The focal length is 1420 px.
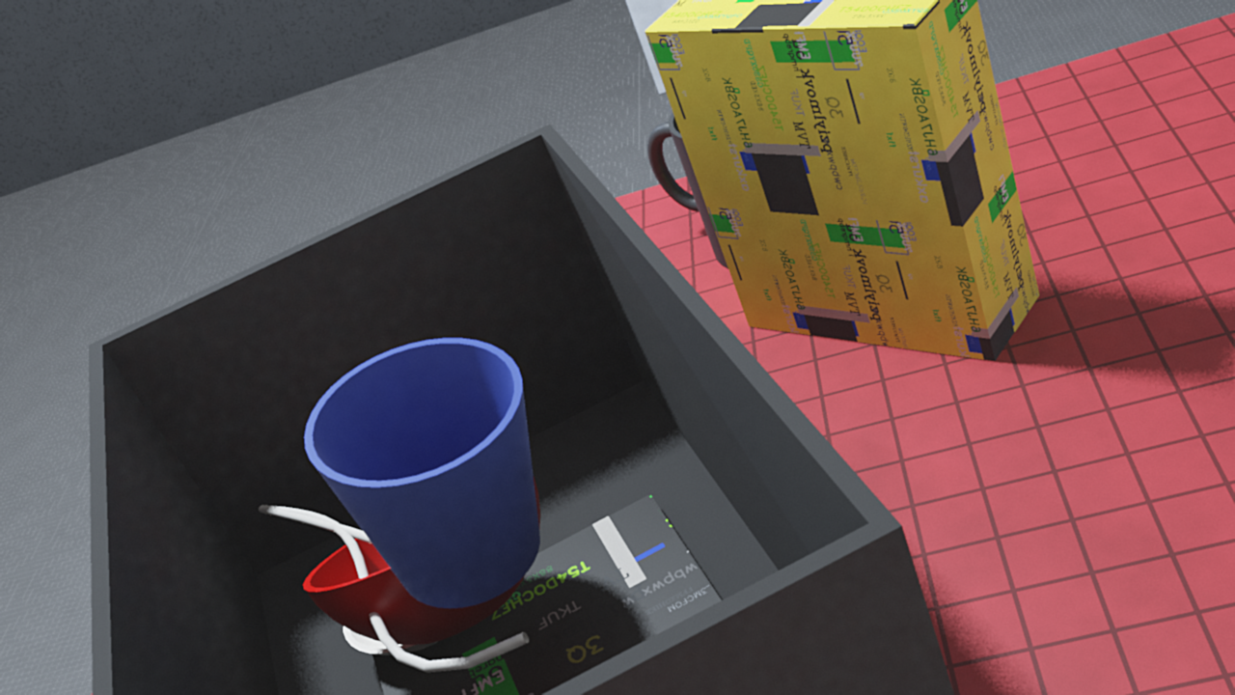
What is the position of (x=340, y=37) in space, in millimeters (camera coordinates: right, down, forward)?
(-666, -745, 3406)

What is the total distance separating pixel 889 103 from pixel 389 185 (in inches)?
90.07

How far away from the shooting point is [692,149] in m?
0.767

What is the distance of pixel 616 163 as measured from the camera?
102.57 inches

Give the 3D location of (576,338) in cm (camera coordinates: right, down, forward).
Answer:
(-2.3, -0.5, 79.7)

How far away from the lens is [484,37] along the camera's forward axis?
3370 mm

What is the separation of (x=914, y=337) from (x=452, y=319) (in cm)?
24.8

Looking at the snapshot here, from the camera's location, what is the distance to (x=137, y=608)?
1.833 feet

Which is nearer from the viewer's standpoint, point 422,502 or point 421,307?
point 422,502

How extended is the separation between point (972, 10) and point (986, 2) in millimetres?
2073

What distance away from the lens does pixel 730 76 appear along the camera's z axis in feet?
2.351

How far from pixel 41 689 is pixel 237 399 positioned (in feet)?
4.539

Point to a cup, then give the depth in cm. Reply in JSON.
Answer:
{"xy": [421, 429], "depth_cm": 58.0}

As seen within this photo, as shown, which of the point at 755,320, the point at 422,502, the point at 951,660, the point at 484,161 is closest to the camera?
the point at 422,502

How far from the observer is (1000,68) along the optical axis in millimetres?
2405

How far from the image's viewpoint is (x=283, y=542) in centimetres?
79.6

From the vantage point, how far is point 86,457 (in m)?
2.397

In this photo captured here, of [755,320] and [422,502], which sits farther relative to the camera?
[755,320]
